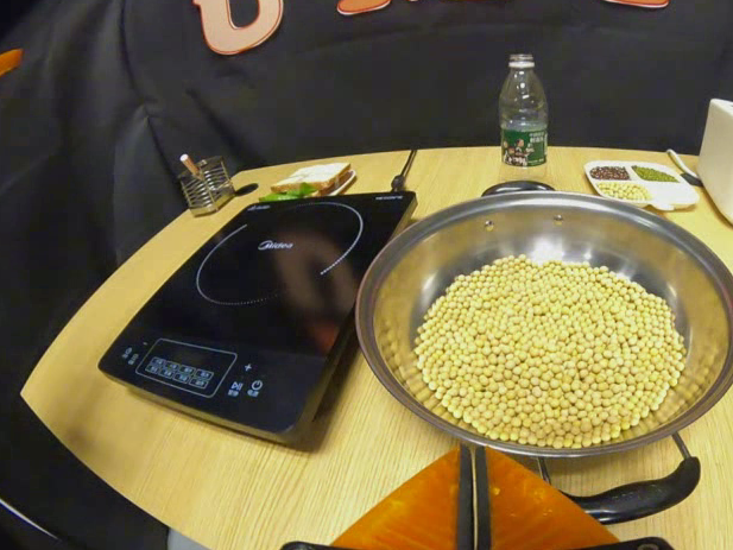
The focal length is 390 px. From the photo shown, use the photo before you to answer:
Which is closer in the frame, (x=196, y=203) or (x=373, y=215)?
(x=373, y=215)

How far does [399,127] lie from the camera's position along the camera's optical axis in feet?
2.424

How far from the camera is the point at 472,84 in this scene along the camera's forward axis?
632 millimetres

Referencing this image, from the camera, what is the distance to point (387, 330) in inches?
9.44

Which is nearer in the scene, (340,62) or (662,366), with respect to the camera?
(662,366)

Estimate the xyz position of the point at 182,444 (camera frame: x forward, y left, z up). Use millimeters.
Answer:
(240, 151, -139)

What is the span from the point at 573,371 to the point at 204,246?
40.7 cm

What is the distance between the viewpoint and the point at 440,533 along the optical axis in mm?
79

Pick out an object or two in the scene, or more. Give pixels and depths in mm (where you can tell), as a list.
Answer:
- pot handle (644, 494)
- induction cooktop (266, 308): 288 mm

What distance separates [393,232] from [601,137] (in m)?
0.568

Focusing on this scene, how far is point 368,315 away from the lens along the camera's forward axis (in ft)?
0.741

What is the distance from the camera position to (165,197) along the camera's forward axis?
0.962m

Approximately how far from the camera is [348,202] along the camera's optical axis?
425 mm

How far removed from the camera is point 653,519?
0.114 metres

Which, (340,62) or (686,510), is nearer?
(686,510)

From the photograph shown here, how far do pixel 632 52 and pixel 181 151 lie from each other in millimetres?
1121

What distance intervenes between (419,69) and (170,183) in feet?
2.482

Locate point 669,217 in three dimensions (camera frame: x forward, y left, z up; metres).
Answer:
(0.341, -0.351, 0.084)
